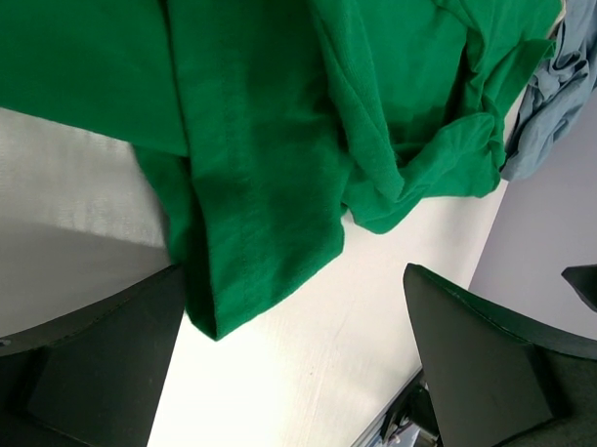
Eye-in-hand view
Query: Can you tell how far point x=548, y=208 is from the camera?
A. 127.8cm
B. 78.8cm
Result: B
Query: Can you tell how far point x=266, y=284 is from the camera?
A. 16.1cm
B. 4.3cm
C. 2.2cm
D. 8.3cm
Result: A
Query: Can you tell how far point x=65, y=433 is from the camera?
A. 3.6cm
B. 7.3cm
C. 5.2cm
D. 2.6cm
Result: B
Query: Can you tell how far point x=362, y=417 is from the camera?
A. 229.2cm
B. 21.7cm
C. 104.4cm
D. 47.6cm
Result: D
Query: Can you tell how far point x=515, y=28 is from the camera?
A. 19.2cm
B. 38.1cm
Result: B
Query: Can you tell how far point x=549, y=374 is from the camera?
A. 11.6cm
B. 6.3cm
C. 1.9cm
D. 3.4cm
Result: B
